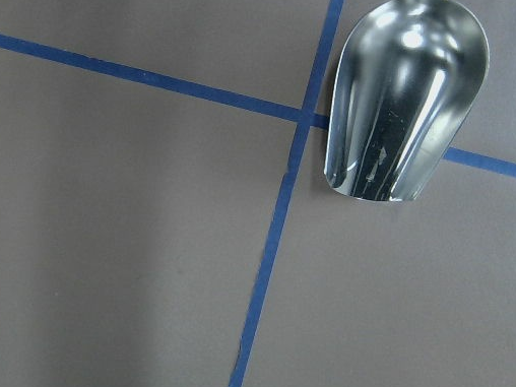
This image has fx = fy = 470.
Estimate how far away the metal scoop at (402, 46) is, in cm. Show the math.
Physical size ≈ 9.1 cm
Edges: (357, 24), (481, 85)
Size in pixels = √((481 − 357)² + (85 − 24)²) = 138 px
Distance from the camera = focal length × physical size / size in pixels = 470 × 9.1 / 138 = 31.0 cm
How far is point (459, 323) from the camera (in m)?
0.36
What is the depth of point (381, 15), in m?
0.31
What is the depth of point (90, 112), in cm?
35.5
